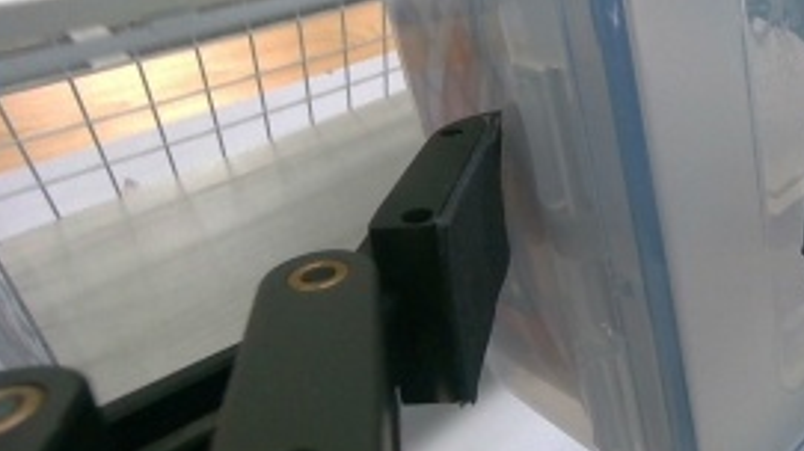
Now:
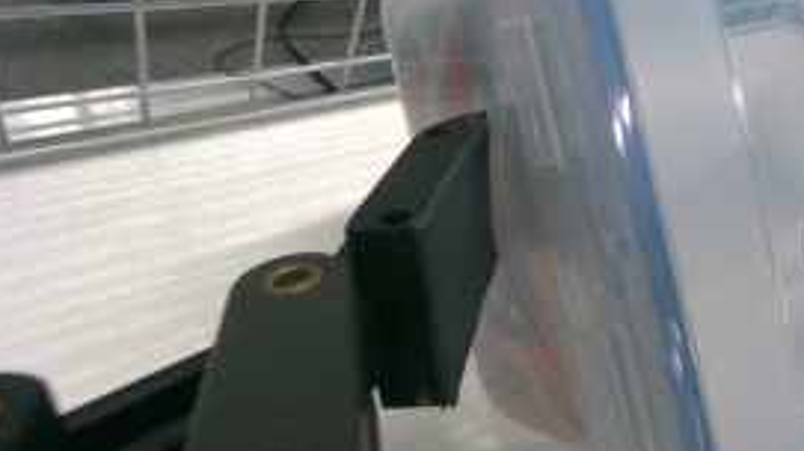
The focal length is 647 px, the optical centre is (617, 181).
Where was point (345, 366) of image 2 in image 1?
on the gripper
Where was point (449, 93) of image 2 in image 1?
moved
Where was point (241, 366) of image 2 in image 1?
on the gripper
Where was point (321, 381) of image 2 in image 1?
on the gripper
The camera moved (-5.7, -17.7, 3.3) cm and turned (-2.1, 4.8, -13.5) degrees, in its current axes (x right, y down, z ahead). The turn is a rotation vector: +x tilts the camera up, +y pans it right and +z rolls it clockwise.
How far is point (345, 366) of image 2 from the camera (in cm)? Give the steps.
In image 1: it moves with the camera, so can't triangulate
Estimated depth: about 5.7 cm
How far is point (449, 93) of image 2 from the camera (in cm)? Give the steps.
In image 1: it moved, so can't triangulate
Estimated depth: about 12.7 cm
